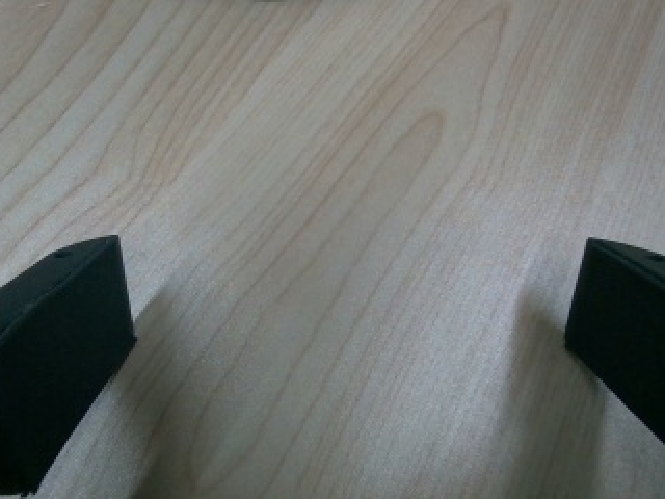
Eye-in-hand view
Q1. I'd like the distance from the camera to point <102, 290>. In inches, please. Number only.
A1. 2.9

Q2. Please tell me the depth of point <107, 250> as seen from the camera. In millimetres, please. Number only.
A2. 76

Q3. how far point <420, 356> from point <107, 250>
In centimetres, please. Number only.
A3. 6.5

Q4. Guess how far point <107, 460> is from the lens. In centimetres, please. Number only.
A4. 8.4

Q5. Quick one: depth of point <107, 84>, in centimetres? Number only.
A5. 12.2

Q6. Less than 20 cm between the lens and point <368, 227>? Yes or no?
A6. Yes.

